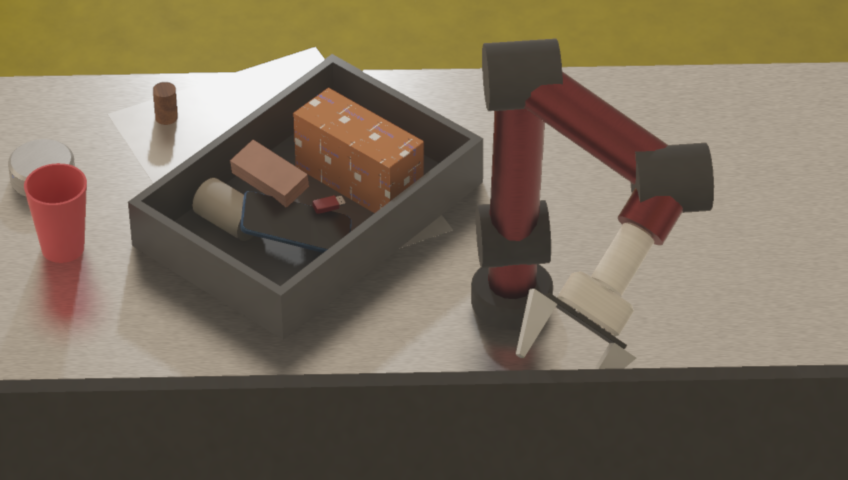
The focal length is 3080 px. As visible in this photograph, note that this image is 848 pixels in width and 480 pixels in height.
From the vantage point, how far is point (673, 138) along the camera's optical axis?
4.030m

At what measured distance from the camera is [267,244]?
152.75 inches

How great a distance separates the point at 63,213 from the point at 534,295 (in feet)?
2.284

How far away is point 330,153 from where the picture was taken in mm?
3917

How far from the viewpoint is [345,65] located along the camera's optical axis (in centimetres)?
402.5

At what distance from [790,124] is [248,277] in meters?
0.788

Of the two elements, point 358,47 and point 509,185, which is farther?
point 358,47

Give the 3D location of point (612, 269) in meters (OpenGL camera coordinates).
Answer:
(0.209, -0.033, -3.415)

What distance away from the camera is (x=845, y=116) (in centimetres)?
406.0

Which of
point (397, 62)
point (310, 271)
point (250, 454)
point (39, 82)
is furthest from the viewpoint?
point (397, 62)

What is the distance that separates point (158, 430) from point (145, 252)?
1.736ft

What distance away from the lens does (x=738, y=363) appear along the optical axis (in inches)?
146.65

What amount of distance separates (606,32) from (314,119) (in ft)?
4.597

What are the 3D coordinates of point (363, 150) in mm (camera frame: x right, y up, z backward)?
(-76, 113, -3871)

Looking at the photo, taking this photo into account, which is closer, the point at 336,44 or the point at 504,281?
the point at 504,281

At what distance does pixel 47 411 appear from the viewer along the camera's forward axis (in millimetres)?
3357

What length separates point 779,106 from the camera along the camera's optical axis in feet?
13.372
